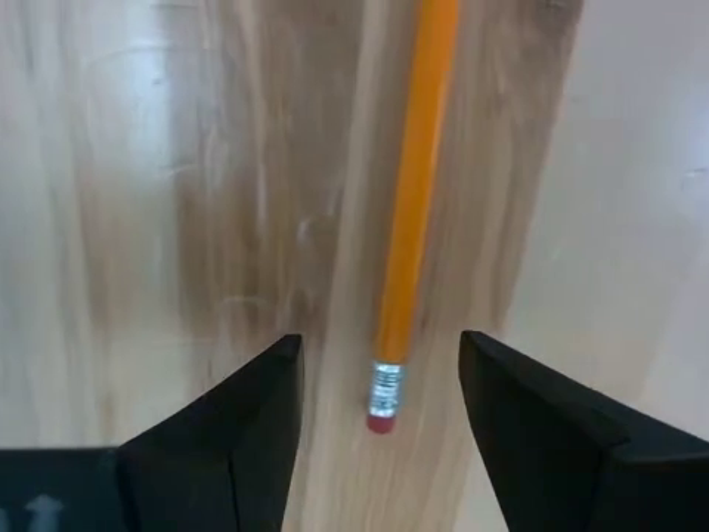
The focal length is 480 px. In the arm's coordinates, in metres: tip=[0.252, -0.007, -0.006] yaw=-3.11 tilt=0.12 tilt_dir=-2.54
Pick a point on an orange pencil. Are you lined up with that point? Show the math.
Orange pencil: pixel (409, 253)
Where the gripper would land: (376, 346)
Error right in the picture ≈ 0.007 m
Error up in the picture ≈ 0.023 m
Picture right, in the arm's axes = (cos(yaw), sin(yaw)) = (cos(-3.11), sin(-3.11)) = (-1.000, -0.032)
Picture up, in the arm's axes = (-sin(yaw), cos(yaw)) = (0.032, -1.000)
Move = error right × picture right + error up × picture up = 0.007 × (-1.000, -0.032) + 0.023 × (0.032, -1.000) = (-0.006, -0.023) m
Target = tip + move = (0.252, -0.007) + (-0.006, -0.023) = (0.246, -0.030) m
Distance to move = √((-0.006)² + (-0.023)²) = 0.024 m
Lined up (within 0.02 m)? 0.024 ≥ 0.02, so no
